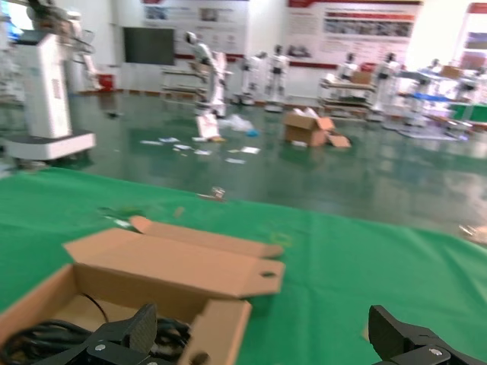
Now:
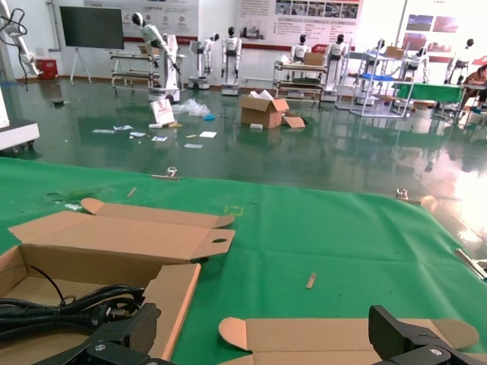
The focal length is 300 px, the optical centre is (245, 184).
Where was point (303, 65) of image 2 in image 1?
[349, 83]
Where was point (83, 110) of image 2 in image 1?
[134, 122]
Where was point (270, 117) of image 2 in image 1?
[313, 135]
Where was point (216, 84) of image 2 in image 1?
[261, 100]
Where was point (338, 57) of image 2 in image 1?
[387, 76]
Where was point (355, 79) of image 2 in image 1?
[405, 99]
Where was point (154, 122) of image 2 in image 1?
[199, 136]
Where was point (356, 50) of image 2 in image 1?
[407, 69]
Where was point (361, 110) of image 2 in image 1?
[410, 131]
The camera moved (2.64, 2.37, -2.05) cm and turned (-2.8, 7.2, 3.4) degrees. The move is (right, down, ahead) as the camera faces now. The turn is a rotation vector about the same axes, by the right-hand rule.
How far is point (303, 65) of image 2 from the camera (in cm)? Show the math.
Match in image 1: (349, 83)
Lens distortion: small
Without the rotation = (349, 83) rotated by (2.8, -7.2, -3.4) degrees = (303, 65)
Disparity in x = 303 - 303 = 0 px, too small to triangulate
Estimated depth ≈ 519.7 cm
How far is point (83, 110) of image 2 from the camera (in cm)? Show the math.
Match in image 1: (134, 122)
Lens distortion: small
Without the rotation = (134, 122) rotated by (2.8, -7.2, -3.4) degrees = (83, 111)
Disparity in y = 111 - 110 = 1 px, too small to triangulate
Estimated depth ≈ 426.9 cm
